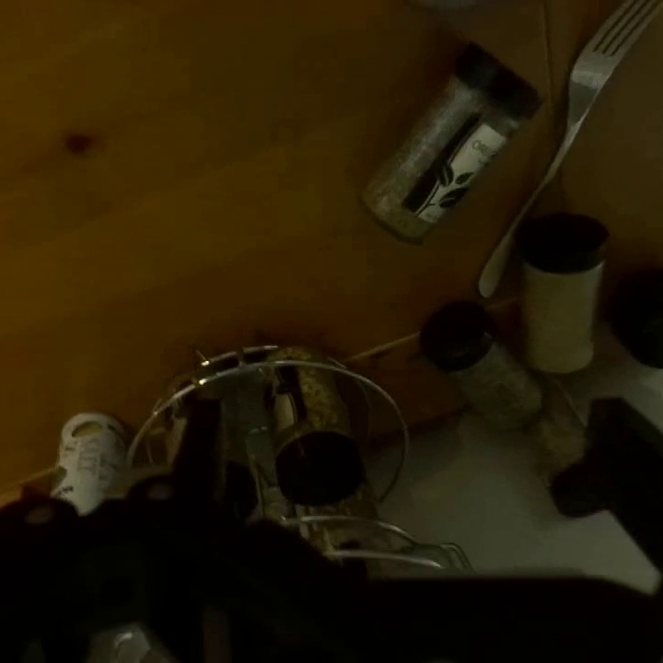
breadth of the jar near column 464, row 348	3.7 cm
